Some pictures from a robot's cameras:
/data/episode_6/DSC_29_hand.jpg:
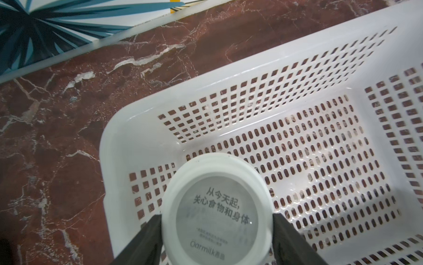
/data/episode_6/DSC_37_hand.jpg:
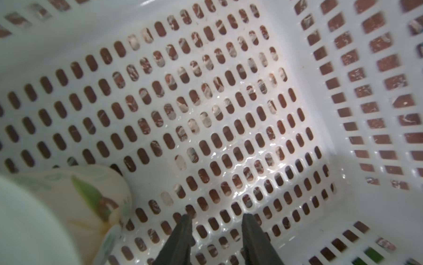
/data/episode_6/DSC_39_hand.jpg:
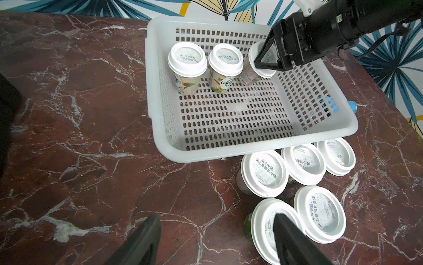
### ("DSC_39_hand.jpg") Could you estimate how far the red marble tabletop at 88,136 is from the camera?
It's about 11 inches away.

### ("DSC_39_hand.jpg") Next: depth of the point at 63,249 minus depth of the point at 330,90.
About -4 inches.

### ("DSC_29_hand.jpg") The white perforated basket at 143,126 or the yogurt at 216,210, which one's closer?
Looks like the yogurt.

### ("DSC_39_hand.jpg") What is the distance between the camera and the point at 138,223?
I'd estimate 9 inches.

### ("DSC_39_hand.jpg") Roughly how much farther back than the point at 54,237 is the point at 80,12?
Something like 8 inches.

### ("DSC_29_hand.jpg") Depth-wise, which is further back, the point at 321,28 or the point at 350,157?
The farther one is the point at 321,28.

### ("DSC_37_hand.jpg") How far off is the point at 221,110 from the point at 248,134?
That's roughly 1 inch.

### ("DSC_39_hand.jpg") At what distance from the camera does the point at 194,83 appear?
Somewhere near 13 inches.

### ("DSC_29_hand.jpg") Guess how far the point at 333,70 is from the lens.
Looks like 7 inches.

